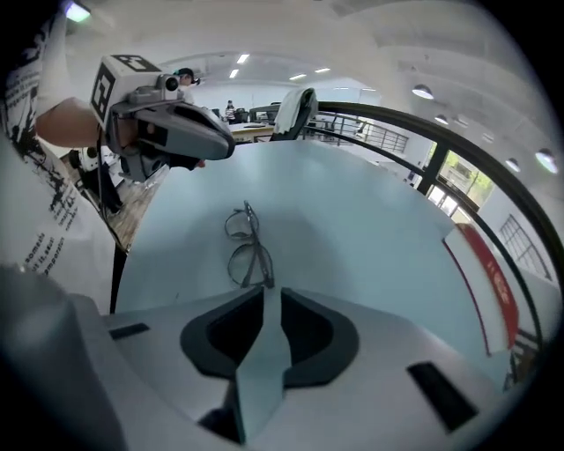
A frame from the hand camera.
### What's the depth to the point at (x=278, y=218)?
22.7 cm

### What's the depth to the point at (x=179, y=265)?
15.6 cm

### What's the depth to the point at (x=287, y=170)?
37.4 cm

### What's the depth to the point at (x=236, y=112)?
339.9 cm

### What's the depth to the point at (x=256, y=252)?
17.7 cm

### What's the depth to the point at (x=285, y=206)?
25.1 cm

